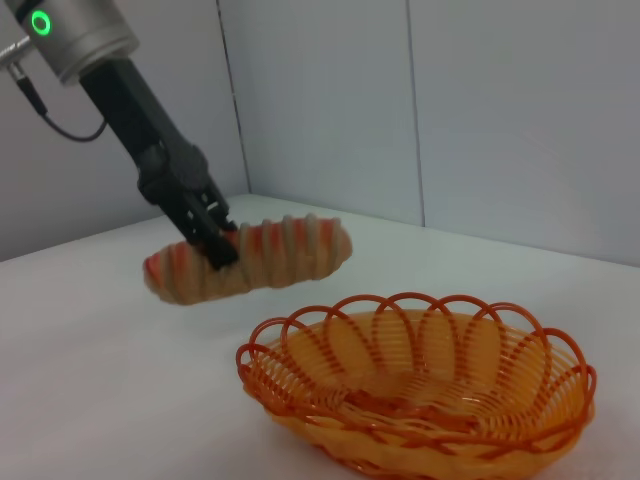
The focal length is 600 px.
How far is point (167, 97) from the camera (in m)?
0.922
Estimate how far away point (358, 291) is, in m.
0.538
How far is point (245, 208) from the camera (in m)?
0.907
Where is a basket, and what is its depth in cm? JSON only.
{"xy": [420, 385], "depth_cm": 36.5}
